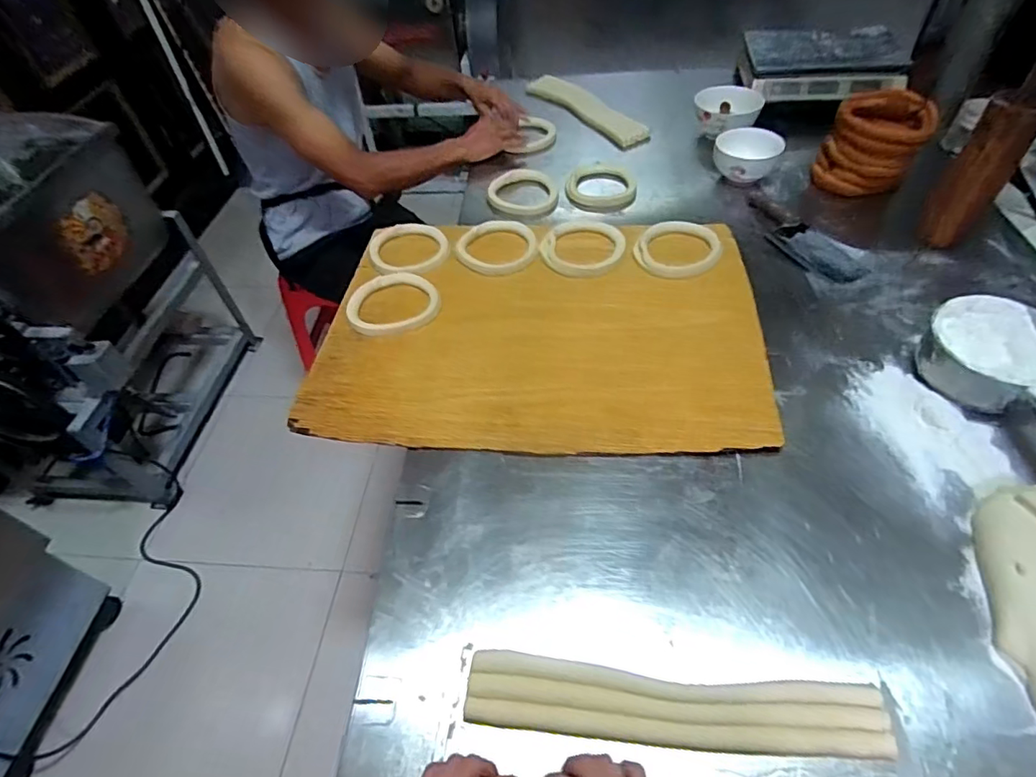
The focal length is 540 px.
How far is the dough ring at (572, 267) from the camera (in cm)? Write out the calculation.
Edges: (539, 248), (626, 248)
Physical span ≈ 16.3 cm
Span in pixels = 626 − 539 = 87 px
Depth = focal length × physical span ÷ span in pixels = 540 × 16.3 ÷ 87 = 101.2 cm
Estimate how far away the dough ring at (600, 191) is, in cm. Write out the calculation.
Edges: (564, 188), (636, 188)
Physical span ≈ 15.4 cm
Span in pixels = 636 − 564 = 72 px
Depth = focal length × physical span ÷ span in pixels = 540 × 15.4 ÷ 72 = 115.5 cm
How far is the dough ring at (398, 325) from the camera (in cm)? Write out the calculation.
Edges: (345, 312), (440, 296)
Physical span ≈ 16.6 cm
Span in pixels = √((440 − 345)² + (312 − 296)²) = 96 px
Depth = focal length × physical span ÷ span in pixels = 540 × 16.6 ÷ 96 = 93.4 cm
